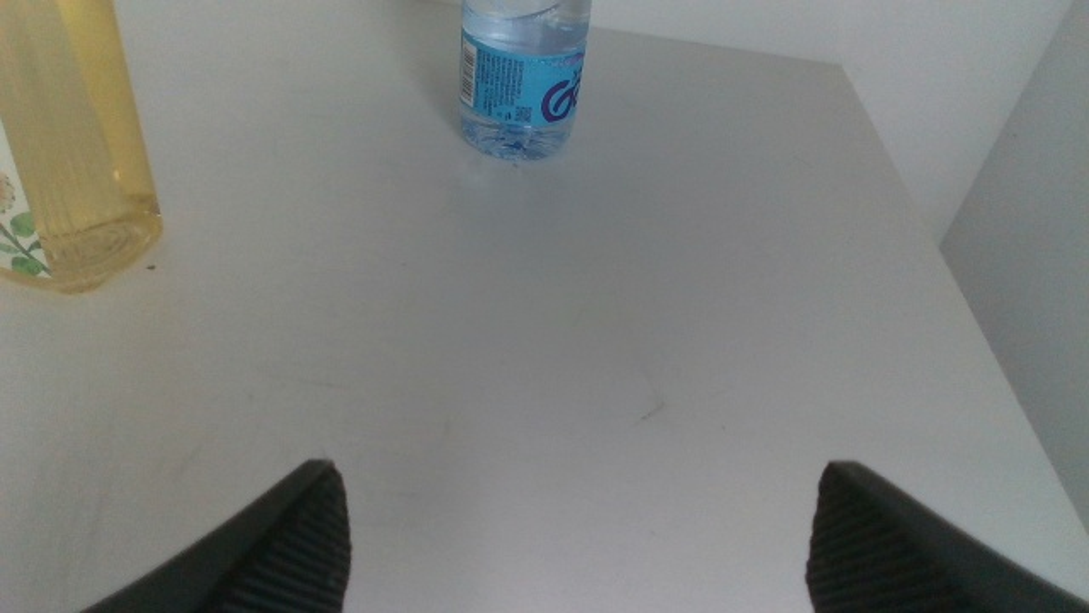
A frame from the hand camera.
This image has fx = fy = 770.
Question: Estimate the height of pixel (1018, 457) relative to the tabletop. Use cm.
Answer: It's 0.0cm up.

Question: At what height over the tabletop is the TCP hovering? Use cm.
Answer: The tips are 11.3cm up.

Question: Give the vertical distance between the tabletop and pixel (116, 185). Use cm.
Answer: Its height is 3.5cm.

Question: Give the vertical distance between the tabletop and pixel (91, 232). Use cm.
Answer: Its height is 2.0cm.

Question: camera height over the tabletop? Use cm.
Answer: The camera is at 21.2cm.

